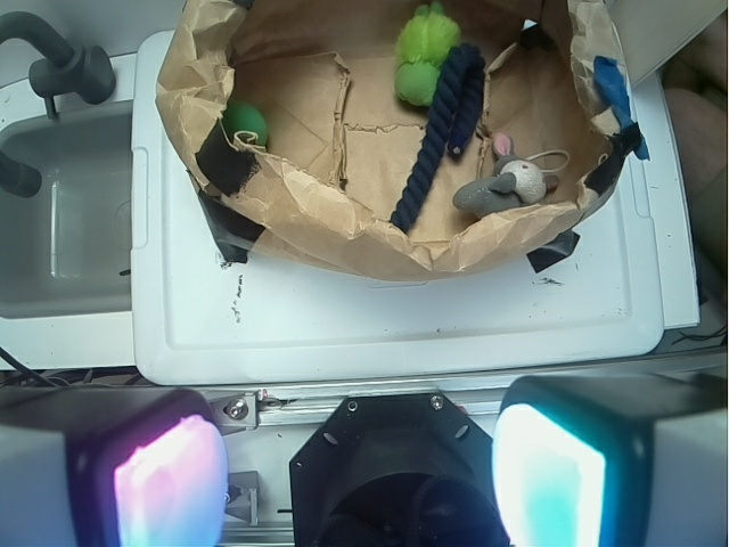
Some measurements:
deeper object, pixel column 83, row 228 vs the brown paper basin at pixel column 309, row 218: pixel column 83, row 228
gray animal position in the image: column 506, row 185
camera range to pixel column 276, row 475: 27.2 centimeters
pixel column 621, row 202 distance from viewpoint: 28.2 centimeters
